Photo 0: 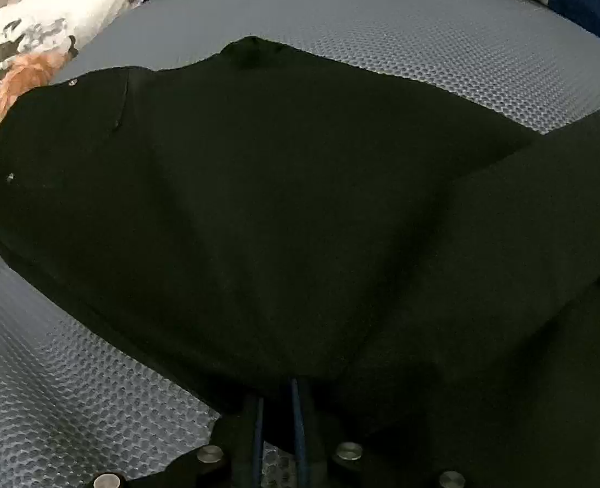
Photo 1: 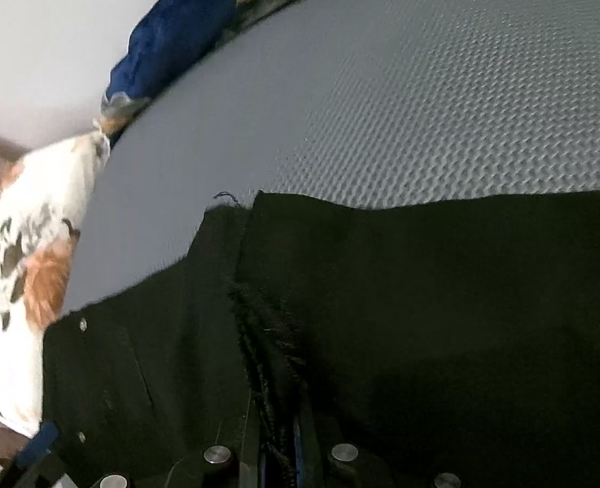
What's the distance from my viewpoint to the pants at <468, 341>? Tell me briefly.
Looks like 11 cm.
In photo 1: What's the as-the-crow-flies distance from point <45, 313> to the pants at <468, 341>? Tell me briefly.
Estimated: 61 cm.
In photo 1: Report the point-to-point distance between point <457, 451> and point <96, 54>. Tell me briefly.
About 74 cm apart.
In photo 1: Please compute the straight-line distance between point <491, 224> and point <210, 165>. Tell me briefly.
Just about 23 cm.
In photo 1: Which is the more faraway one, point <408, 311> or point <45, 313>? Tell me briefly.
Point <45, 313>, I'd say.
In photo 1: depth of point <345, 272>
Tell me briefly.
15 cm.
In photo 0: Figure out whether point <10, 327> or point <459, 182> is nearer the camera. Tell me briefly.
That would be point <459, 182>.
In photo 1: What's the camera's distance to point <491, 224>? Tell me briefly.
It's 12 cm away.
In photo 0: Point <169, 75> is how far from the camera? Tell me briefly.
It's 23 cm away.
